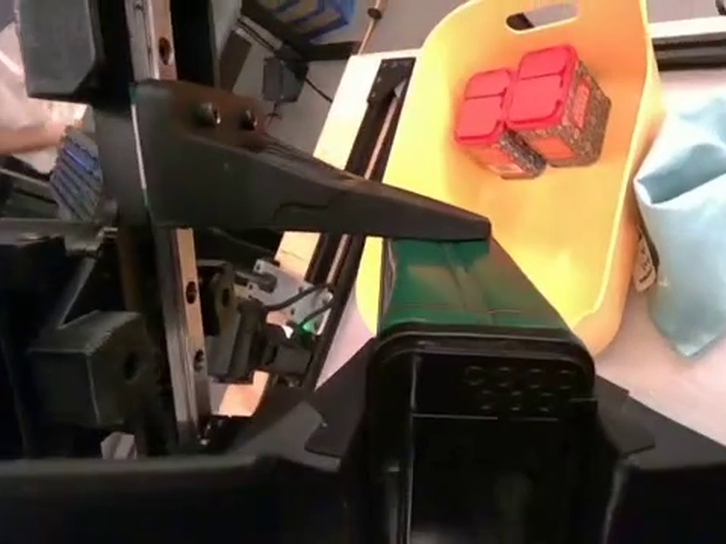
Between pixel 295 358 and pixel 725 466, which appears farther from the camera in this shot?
pixel 295 358

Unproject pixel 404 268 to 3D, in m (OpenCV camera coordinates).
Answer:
(0.009, -0.001, 0.102)

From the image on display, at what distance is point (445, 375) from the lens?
0.222 ft

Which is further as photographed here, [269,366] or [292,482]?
[269,366]

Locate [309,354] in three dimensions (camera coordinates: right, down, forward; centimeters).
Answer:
(-5.9, 9.4, 56.6)

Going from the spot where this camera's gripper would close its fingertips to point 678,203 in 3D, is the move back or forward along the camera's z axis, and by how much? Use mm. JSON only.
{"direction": "forward", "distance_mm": 169}

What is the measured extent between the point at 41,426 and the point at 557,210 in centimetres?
38.7

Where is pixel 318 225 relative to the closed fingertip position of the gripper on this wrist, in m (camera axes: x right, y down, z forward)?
(-0.031, -0.029, 0.007)

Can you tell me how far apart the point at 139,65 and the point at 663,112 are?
352mm

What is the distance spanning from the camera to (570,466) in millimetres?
68

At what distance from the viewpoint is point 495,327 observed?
0.073 meters

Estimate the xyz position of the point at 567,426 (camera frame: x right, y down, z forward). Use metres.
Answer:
(0.029, 0.022, 0.068)

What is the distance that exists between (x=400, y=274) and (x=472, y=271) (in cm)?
1.5

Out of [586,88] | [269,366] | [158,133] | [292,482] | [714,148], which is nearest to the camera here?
[292,482]

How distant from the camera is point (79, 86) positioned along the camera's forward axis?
9.9cm

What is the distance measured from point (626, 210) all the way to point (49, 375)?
30.9cm

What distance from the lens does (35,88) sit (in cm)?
10.0

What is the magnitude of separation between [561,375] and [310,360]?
51.9 cm

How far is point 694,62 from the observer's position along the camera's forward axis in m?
0.354

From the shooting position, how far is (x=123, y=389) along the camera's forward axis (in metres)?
0.117

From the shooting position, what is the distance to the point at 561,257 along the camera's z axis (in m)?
0.394

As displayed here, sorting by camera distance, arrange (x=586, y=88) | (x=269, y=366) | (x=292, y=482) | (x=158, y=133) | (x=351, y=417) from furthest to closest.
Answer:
(x=269, y=366) > (x=586, y=88) > (x=158, y=133) > (x=351, y=417) > (x=292, y=482)

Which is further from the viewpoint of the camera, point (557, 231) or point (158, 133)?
point (557, 231)

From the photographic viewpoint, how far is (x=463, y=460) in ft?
0.230

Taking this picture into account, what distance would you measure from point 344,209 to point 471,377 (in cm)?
5.7

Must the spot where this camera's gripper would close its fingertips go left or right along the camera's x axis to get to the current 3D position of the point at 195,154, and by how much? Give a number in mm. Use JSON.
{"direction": "left", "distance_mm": 55}

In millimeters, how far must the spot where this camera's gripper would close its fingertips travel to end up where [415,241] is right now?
29
